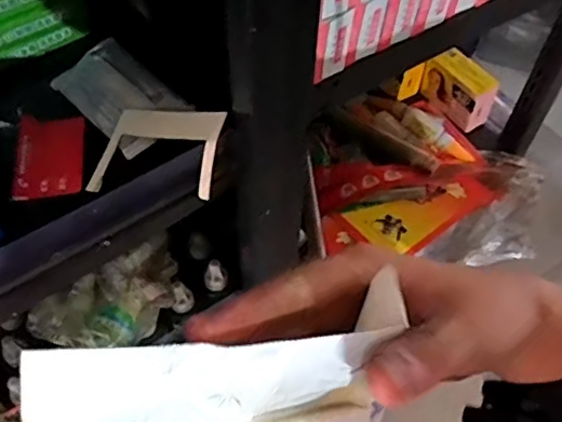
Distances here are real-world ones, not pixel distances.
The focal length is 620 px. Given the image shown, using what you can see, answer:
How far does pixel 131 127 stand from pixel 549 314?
1.098 feet

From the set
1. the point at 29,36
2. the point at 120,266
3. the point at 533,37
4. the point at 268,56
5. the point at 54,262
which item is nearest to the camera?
the point at 268,56

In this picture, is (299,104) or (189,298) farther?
(189,298)

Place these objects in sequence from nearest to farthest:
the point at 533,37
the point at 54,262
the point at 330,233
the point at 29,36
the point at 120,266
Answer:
the point at 54,262 → the point at 29,36 → the point at 120,266 → the point at 330,233 → the point at 533,37

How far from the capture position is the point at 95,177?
18.77 inches

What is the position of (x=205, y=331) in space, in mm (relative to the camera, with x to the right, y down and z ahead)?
(-26, 41, 209)

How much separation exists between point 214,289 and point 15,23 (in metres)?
0.339

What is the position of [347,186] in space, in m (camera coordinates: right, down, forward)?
(0.080, -0.030, 0.756)

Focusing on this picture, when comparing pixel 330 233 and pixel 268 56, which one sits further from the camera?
pixel 330 233

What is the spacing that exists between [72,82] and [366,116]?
0.423 metres

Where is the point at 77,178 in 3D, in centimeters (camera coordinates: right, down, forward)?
(-16.1, -2.6, 47.7)

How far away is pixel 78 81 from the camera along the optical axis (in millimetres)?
524

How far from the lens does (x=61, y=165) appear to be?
1.592 ft

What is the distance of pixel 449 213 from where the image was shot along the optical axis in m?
0.778

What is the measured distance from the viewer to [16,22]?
52.5cm

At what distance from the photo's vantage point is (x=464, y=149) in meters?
0.813

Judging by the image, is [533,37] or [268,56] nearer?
[268,56]

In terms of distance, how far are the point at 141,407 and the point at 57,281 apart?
0.285 meters

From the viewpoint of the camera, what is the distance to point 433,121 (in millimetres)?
808

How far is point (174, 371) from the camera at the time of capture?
0.203m

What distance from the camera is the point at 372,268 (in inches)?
10.04

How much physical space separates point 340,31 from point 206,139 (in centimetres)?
13.1

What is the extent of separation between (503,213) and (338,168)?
0.712ft
